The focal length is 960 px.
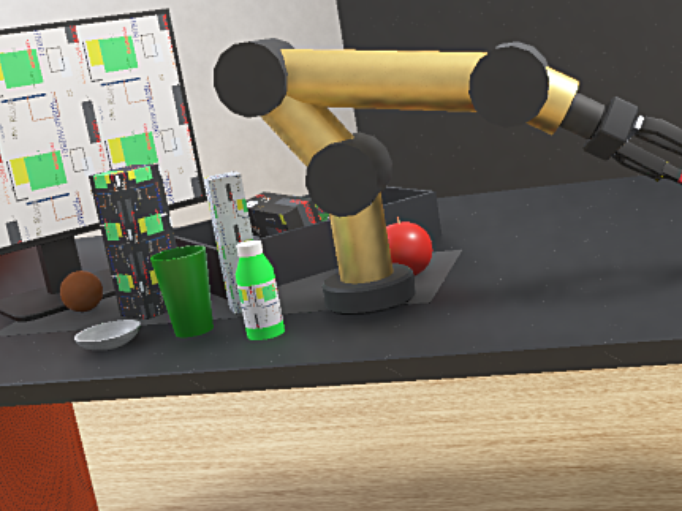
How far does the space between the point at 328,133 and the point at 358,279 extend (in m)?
0.19

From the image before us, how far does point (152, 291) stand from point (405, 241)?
364 millimetres

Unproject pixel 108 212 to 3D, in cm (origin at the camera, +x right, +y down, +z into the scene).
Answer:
(-32.2, -5.9, 134.8)

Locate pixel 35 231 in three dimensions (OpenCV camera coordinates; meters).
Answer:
(-0.479, -0.037, 1.534)

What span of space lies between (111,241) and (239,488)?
122.6cm

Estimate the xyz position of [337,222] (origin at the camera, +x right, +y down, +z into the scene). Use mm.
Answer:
(-3, -42, 1211)

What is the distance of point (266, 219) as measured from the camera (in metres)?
1.52

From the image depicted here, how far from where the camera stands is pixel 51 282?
156.6 cm

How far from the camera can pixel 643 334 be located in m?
0.97

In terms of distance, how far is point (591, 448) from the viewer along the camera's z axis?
7.535ft

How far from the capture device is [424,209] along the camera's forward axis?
153.4cm

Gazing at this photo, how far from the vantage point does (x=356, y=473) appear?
238.8 centimetres

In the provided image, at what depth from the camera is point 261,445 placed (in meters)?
2.66

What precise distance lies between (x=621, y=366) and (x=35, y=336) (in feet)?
2.70

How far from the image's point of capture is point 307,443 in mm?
2616

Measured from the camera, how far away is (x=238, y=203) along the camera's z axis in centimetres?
128.4
